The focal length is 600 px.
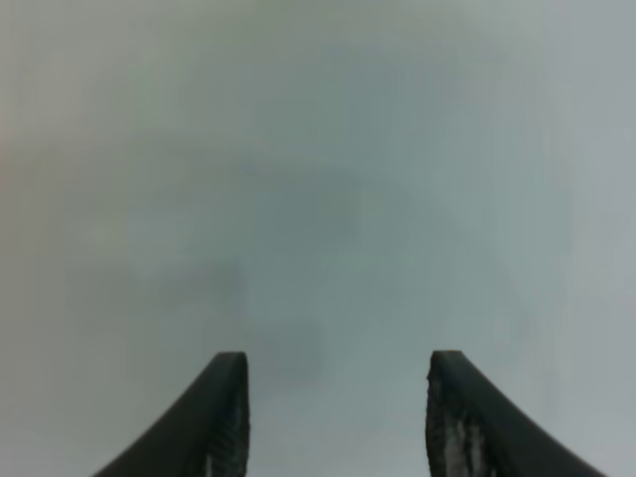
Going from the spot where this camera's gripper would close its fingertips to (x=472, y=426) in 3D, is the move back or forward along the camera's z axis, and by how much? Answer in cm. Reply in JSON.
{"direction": "back", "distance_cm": 2.9}

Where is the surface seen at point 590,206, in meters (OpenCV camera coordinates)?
(0.127, -0.016, 0.288)

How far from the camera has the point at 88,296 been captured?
257 mm

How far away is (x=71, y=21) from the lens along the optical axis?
0.930 feet

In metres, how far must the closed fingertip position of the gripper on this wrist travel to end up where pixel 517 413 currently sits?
0.039

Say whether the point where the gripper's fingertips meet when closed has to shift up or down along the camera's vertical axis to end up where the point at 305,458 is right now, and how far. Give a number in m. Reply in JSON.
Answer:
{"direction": "down", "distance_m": 0.060}

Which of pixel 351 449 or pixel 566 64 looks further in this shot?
pixel 566 64

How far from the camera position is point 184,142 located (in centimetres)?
27.6

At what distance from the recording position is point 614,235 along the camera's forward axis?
0.936ft

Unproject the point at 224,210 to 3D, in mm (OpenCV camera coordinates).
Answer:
(-43, -13, 270)

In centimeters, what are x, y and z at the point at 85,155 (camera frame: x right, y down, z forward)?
(-10.4, -3.7, 27.0)

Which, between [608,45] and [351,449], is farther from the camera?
[608,45]

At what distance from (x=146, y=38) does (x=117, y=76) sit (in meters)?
0.023

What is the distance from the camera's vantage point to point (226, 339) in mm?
258

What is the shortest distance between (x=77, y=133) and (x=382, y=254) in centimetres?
14.6

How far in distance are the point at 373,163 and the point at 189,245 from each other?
0.092 meters

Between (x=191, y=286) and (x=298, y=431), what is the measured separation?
0.250 feet

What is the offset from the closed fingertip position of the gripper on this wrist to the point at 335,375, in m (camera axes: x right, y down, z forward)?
(0.004, 0.028, 0.139)

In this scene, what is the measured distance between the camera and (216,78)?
0.932 feet

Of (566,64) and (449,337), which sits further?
(566,64)

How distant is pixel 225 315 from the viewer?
260 millimetres

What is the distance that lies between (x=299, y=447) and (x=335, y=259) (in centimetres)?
8.1

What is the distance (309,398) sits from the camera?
0.840 ft

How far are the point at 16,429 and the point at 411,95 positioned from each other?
22.5 cm

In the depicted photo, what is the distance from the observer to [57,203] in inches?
10.40
